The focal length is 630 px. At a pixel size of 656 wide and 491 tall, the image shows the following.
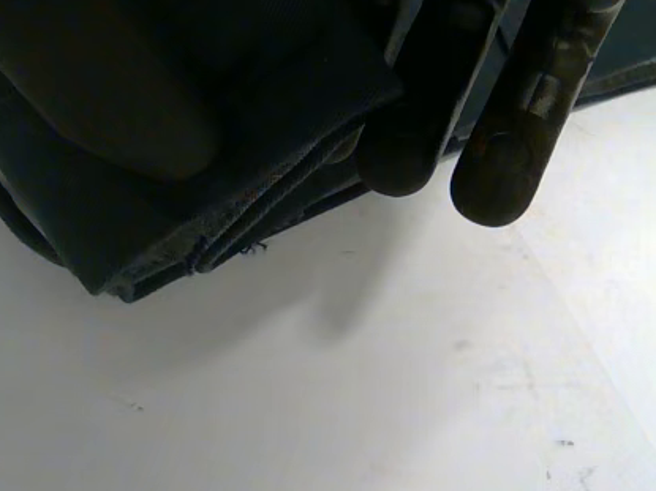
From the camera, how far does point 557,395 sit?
19.8cm

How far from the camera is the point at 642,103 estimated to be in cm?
29.6

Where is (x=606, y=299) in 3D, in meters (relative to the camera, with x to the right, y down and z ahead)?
(0.100, 0.019, 0.228)

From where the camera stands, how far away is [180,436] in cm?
13.5

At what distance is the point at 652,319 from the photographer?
23.7 cm

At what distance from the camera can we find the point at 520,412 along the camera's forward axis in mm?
188

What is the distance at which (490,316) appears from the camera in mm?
196

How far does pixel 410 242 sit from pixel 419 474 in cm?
6.5

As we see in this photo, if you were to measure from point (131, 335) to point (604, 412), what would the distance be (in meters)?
0.15

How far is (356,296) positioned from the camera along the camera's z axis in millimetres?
173

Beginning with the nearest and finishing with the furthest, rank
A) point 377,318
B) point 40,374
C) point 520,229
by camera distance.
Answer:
point 40,374
point 377,318
point 520,229

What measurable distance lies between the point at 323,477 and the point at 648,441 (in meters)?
0.12

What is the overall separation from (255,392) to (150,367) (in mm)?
25

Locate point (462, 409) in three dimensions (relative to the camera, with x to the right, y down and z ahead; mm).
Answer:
(37, 45, 177)

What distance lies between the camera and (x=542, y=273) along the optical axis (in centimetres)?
21.6

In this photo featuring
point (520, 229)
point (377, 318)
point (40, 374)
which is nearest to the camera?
point (40, 374)

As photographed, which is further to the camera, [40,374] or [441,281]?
[441,281]

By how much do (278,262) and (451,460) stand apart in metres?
0.07

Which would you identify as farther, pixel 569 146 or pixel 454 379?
pixel 569 146

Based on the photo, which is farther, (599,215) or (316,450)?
(599,215)

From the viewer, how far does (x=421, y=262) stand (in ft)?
0.62

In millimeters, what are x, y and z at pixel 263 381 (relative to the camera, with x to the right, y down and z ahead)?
(-15, 32, 149)

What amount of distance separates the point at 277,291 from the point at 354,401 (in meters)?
0.03
